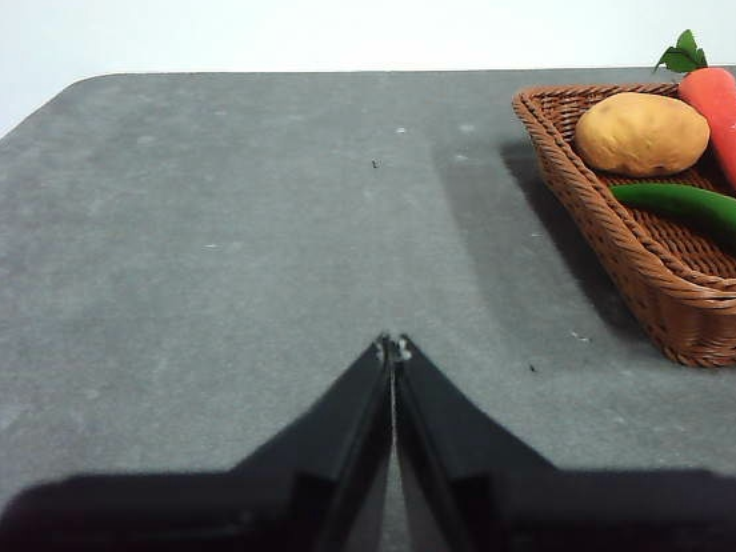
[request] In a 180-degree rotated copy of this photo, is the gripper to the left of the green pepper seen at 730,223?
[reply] No
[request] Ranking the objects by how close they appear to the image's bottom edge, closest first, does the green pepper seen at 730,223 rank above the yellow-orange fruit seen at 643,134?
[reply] Yes
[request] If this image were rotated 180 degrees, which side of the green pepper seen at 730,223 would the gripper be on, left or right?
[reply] Right
